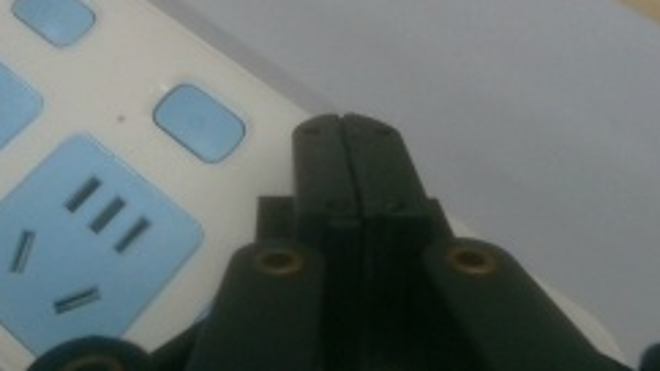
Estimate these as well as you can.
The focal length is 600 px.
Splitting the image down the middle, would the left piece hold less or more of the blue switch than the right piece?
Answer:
More.
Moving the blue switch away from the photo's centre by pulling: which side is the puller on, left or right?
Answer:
Left.
